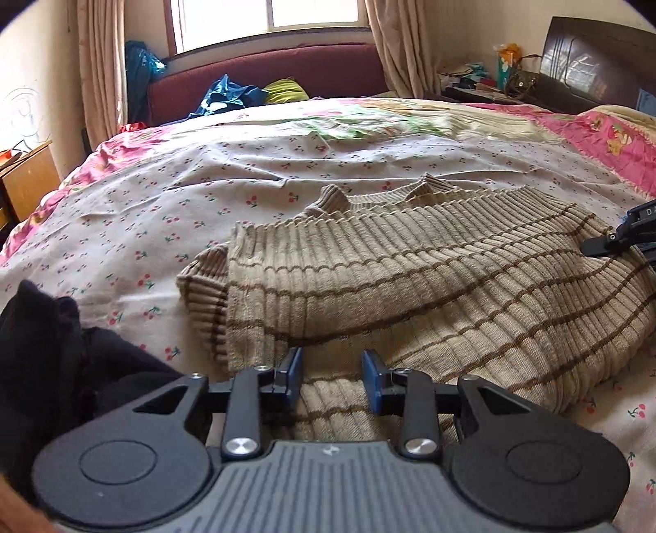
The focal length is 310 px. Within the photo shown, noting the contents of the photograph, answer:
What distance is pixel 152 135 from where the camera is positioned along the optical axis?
2.730 feet

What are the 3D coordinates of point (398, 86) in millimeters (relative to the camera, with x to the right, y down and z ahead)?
(447, -1304, 1673)

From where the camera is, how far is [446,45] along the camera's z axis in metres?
1.545

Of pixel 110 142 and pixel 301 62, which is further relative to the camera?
pixel 301 62

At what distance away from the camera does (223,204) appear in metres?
0.319

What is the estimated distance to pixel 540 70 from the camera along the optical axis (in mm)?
1001

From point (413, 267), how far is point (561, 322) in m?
0.105

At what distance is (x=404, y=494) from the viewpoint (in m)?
0.046

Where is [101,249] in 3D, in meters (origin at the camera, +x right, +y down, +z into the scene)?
(-0.265, -0.041, 0.279)

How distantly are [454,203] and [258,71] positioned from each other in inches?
78.97

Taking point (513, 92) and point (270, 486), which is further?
point (513, 92)

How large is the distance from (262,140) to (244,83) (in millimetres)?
1670

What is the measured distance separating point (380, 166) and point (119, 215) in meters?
0.370

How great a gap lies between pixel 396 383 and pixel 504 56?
2121 millimetres

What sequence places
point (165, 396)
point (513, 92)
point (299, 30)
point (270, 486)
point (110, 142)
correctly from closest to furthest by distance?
point (270, 486)
point (165, 396)
point (110, 142)
point (513, 92)
point (299, 30)

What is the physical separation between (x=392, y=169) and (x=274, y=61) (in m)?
1.856

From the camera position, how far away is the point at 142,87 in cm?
153.7

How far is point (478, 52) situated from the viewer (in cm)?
152.6

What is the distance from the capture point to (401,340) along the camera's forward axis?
0.545 ft

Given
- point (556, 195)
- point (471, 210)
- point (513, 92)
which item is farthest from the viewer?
point (513, 92)

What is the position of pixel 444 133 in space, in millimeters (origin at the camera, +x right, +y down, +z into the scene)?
(242, -319, 559)

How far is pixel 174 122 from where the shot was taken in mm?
1601

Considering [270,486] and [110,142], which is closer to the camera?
[270,486]
